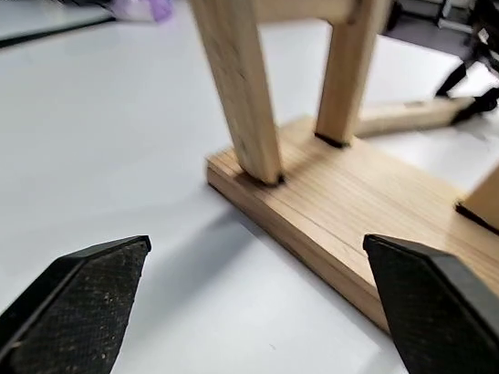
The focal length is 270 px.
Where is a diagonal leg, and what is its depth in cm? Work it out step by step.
Pixel: (352, 37)
Edge pixels: (328, 57), (368, 68)
Size in the image = √((368 - 328)² + (68 - 57)²) = 41 px
Real size ≈ 3.3 cm
Depth = focal length × real size / size in the image = 270 × 3.3 / 41 = 21.7 cm
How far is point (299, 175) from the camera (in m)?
0.231
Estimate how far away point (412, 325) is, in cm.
6.9
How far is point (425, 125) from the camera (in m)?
0.338
